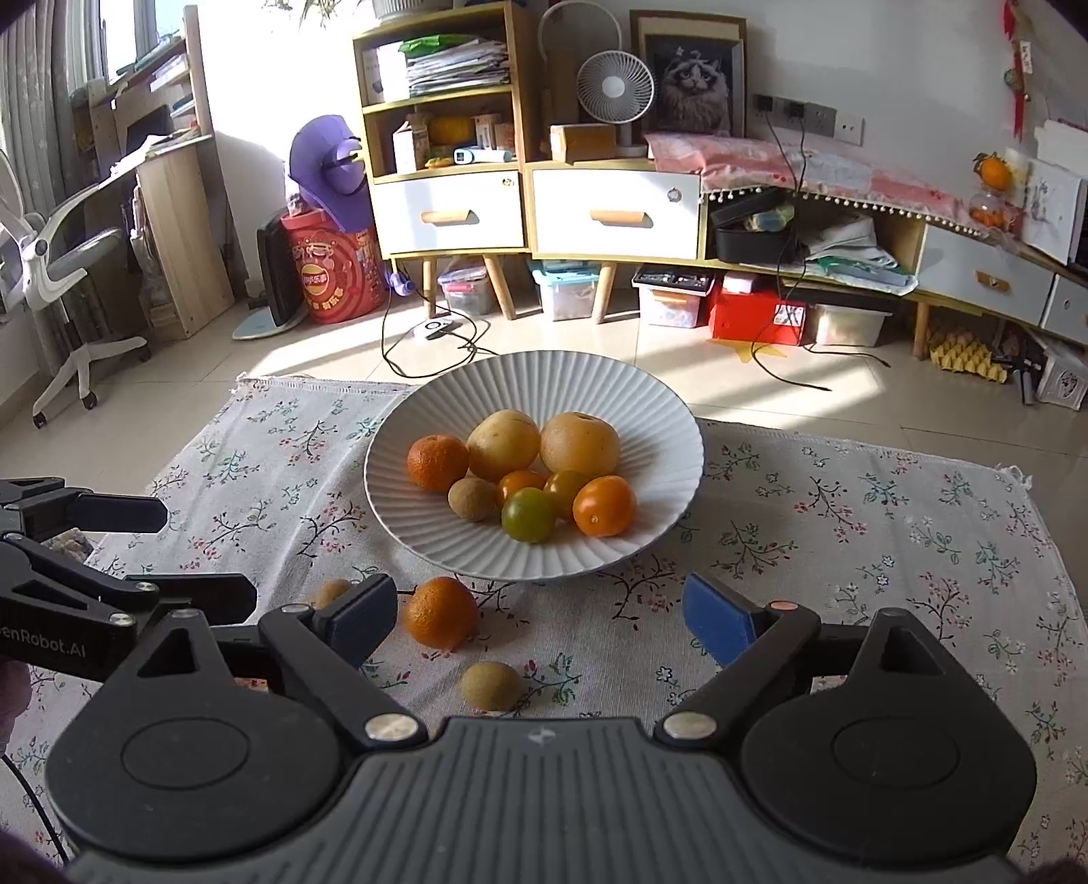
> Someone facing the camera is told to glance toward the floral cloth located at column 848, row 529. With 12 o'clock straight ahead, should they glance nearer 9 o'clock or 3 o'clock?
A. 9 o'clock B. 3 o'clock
A
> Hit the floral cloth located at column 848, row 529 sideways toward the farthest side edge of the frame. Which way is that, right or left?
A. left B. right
A
